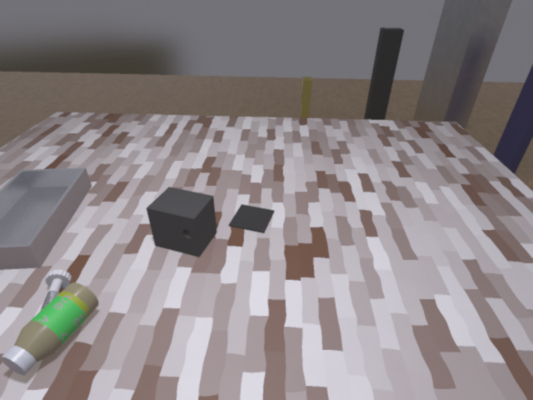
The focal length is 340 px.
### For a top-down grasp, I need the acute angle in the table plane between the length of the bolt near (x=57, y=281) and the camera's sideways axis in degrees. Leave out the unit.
79

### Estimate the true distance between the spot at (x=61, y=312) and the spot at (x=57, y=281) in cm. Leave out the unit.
8.0

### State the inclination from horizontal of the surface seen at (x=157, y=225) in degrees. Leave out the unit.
90

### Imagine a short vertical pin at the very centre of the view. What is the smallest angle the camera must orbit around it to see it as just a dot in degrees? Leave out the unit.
55

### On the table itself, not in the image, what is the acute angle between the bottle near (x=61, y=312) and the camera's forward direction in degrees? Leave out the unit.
19

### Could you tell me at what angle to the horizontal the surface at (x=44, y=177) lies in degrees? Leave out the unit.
90

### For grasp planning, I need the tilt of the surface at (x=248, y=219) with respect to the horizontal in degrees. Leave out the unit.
0

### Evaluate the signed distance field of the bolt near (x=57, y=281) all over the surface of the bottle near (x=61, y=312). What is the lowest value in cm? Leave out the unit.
0.5

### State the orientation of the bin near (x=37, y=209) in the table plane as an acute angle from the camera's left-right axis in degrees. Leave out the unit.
85

